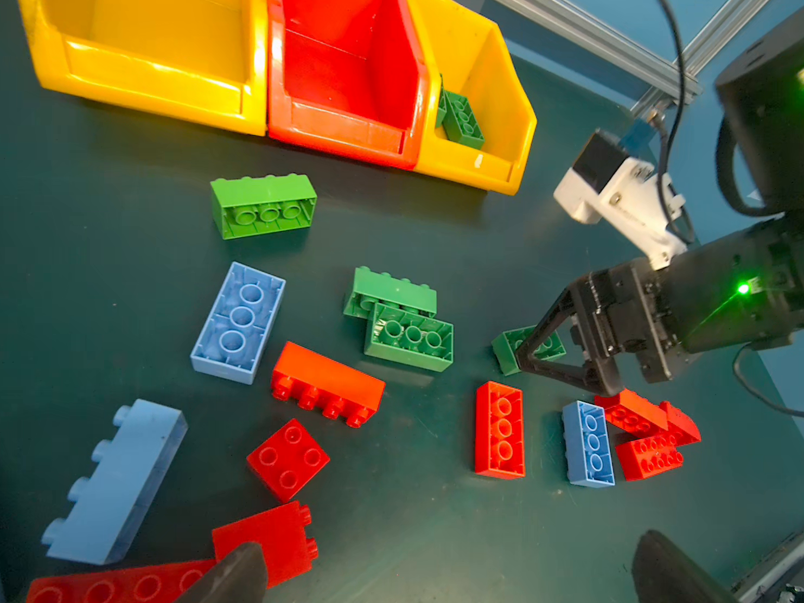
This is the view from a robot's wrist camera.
(1) How much do the fingers need to go left or right to get in line with the light blue brick at (113,496), in m? Reply in plain English.
Solution: The sideways correction needed to align the end effector with the light blue brick at (113,496) is 0.144 meters left.
(2) In the wrist camera's image, what's the vertical gap between the yellow bin at (185,35) and the gripper's pointing direction, in m? Reply in plain English.
Solution: In the tool frame, the up-or-down offset from the tool line to the yellow bin at (185,35) is 0.152 meters up.
(3) For alignment with the green brick at (268,204), how should the TCP move across and up or down in its own frame, in m? Reply in plain English.
Solution: Aiming the tool tip at the green brick at (268,204) without moving forward requires 0.118 meters left and 0.046 meters up.
